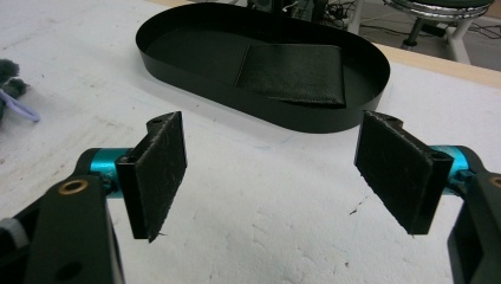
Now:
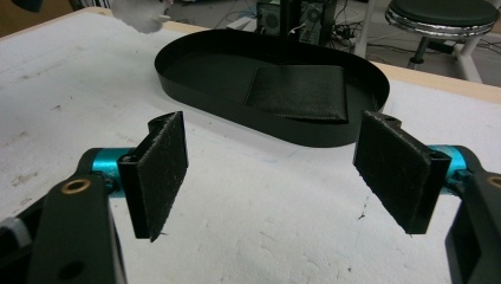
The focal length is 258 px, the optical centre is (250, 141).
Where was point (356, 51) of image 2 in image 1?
[348, 32]
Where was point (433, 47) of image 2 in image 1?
[425, 30]
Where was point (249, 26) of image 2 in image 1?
[240, 2]
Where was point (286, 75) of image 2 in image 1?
[280, 54]
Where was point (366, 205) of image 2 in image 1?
[365, 197]
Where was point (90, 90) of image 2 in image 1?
[64, 68]
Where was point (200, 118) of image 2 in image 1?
[187, 100]
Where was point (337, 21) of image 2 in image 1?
[330, 1]
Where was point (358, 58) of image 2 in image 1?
[357, 37]
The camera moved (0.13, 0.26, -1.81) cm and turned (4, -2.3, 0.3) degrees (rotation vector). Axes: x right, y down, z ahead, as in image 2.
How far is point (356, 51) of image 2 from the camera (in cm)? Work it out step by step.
Match in image 1: (348, 32)
Lens distortion: small
Without the rotation = (348, 32) rotated by (-4, 2.3, -0.3) degrees = (357, 51)
Disparity in x = 357 - 356 = 1 px, too small to triangulate
Estimated depth ≈ 158.7 cm
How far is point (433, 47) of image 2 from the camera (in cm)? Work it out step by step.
Match in image 1: (425, 30)
Lens distortion: small
Without the rotation = (425, 30) rotated by (-4, 2.3, -0.3) degrees = (435, 47)
Disparity in x = 435 - 433 = 2 px, too small to triangulate
Estimated depth ≈ 169.7 cm
